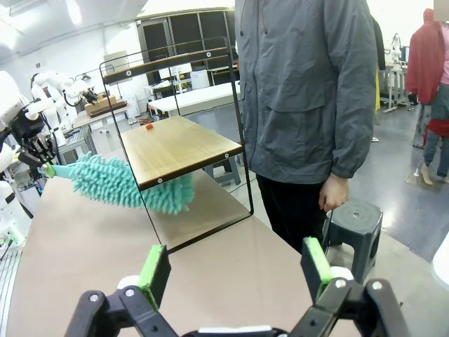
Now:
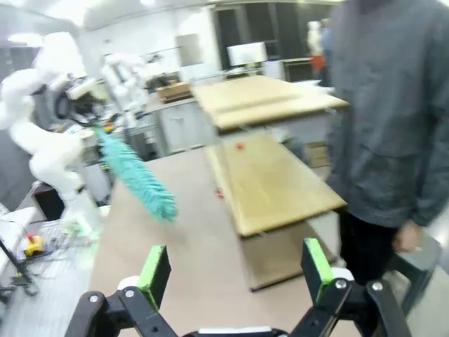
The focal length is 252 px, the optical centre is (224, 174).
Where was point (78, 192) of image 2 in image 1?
[7, 200]
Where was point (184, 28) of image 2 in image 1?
[113, 46]
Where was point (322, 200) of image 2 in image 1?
[220, 148]
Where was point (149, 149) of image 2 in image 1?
hidden
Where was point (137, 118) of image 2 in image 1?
[66, 137]
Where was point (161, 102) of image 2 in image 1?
[89, 117]
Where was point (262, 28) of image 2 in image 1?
[189, 40]
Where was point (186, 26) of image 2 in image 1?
[114, 43]
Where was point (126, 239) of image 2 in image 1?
[51, 231]
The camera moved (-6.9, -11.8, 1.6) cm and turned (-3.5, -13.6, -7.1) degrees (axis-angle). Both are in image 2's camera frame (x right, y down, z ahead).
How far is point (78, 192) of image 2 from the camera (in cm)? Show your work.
In image 1: (7, 200)
Lens distortion: too large to triangulate
Depth by eye ~ 88.9 cm
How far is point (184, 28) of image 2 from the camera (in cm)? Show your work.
In image 1: (113, 46)
Lens distortion: too large to triangulate
Depth by eye ~ 525.8 cm
